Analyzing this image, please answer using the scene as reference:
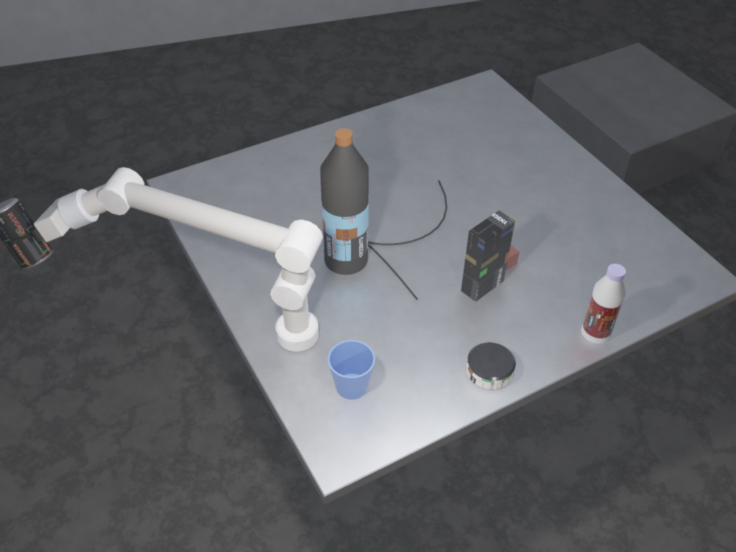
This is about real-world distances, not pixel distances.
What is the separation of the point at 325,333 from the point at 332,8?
2.390m

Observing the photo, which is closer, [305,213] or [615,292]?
[615,292]

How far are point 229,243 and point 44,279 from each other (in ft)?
3.632

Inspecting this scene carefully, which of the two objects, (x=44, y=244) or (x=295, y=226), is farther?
(x=44, y=244)

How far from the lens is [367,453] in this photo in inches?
52.19

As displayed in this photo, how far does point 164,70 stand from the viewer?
10.792 ft

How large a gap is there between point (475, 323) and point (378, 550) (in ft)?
2.322

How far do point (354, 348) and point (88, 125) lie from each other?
80.89 inches

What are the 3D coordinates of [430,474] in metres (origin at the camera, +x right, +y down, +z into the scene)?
(0.157, 0.503, 2.047)

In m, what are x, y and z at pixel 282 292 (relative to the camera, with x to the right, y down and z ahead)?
(-0.143, 0.027, 1.360)

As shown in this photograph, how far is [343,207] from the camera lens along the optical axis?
1467 millimetres

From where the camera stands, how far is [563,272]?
1.607m

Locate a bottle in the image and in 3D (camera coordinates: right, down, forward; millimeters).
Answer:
[604,305], at (413, 52, 1411)

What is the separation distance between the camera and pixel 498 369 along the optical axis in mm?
1400

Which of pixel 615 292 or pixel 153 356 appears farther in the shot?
pixel 153 356

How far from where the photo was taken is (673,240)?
1.671 m

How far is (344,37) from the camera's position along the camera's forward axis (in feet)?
11.376

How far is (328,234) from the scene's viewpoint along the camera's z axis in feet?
5.035
